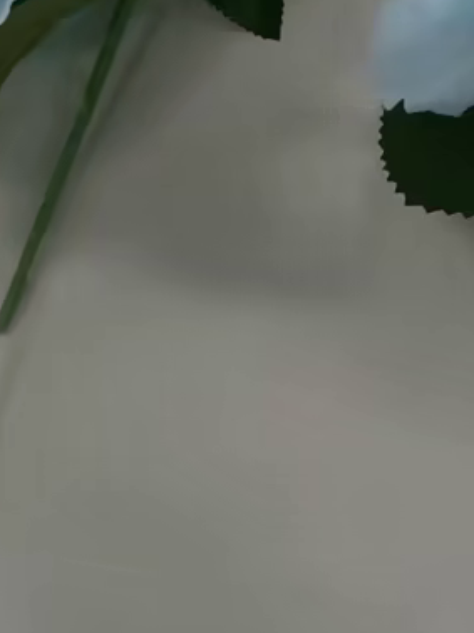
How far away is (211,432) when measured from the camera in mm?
244

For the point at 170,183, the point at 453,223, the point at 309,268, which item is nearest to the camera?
the point at 453,223

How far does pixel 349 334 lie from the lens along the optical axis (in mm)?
218

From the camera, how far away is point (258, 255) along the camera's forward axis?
0.233 meters

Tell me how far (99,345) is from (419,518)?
0.454 feet

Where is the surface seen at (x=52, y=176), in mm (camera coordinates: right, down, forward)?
(-74, -56, 267)

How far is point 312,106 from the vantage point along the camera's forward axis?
0.222 meters

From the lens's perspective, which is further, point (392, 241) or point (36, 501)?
point (36, 501)

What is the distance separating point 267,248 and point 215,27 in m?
0.082

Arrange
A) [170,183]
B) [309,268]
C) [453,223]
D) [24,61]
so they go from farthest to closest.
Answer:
[24,61] > [170,183] > [309,268] > [453,223]

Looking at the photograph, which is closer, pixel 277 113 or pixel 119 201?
pixel 277 113

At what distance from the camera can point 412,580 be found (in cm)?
21.1

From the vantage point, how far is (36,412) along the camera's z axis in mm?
284

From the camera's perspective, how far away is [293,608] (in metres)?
0.231

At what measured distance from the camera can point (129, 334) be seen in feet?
0.852

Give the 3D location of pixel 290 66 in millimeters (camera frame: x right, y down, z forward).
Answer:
(18, -84, 225)

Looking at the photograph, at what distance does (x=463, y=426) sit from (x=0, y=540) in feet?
0.702

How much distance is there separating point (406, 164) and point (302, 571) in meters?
0.142

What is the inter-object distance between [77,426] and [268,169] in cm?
13.1

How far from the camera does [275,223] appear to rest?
0.229 metres

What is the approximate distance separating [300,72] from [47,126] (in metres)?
0.113

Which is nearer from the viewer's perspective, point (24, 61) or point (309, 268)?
point (309, 268)

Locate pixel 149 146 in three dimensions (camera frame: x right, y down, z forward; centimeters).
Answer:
(-3.3, -6.4, 25.2)
